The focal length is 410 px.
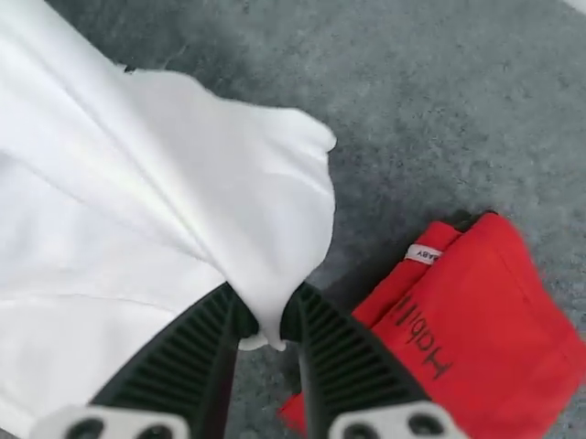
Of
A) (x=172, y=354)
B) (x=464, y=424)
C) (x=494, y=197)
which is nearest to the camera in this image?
(x=172, y=354)

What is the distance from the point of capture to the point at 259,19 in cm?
28.0

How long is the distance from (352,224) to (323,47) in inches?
4.99

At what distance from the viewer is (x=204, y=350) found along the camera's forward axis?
3.89 inches

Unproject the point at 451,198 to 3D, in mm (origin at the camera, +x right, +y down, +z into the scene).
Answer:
(113, -16, 313)

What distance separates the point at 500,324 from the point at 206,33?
0.879ft

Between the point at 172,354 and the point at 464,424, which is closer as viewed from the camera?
the point at 172,354

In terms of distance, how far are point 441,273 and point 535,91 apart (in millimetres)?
198

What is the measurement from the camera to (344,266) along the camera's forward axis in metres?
0.283

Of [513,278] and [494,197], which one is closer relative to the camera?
[513,278]

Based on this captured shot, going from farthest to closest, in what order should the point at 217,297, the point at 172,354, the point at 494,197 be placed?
the point at 494,197 → the point at 217,297 → the point at 172,354

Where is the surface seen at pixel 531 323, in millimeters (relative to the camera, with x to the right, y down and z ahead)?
(150, 68, 272)

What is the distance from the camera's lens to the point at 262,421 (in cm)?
26.0

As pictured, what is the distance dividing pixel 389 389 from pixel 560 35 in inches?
15.35

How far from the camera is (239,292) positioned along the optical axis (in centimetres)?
12.3

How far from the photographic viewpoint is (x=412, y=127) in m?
0.307

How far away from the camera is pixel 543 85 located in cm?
34.6

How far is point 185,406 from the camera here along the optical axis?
0.271ft

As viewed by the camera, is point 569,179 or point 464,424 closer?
point 464,424

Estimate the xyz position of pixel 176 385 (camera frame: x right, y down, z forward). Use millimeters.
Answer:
(-27, 35, 87)

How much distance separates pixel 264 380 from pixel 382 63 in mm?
235

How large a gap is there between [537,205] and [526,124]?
6.6 centimetres

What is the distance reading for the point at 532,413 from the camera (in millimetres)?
271
